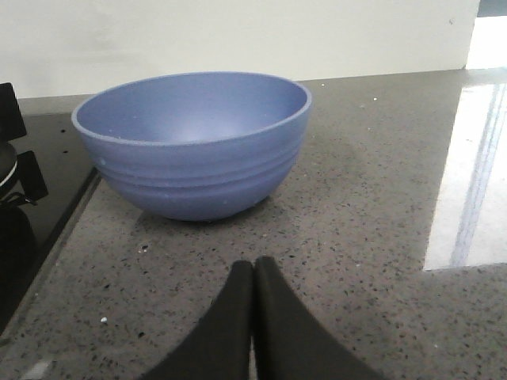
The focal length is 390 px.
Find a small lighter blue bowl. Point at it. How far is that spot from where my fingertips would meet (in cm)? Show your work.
Where the fingertips would meet: pixel (258, 287), depth ≈ 11.7 cm
Small lighter blue bowl: pixel (192, 142), depth ≈ 19.1 cm
Forward = object depth - fingertip depth = 19.1 - 11.7 = 7.4 cm
Right of the fingertips ≈ -3.2 cm
Down from the fingertips ≈ -5.1 cm
Straight-line distance = √(forward² + right² + down²) = √(7.4² + (-3.2)² + (-5.1)²) = 9.5 cm
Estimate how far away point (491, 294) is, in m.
0.20
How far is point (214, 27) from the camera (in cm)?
54.3
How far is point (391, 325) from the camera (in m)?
0.18
